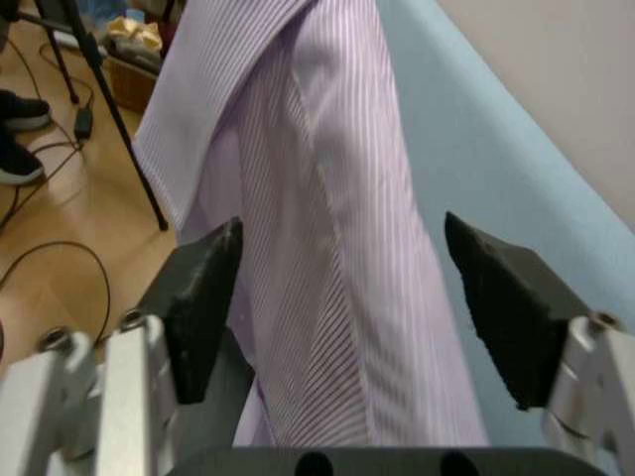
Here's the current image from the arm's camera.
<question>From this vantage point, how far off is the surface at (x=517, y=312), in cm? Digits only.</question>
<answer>9.8</answer>
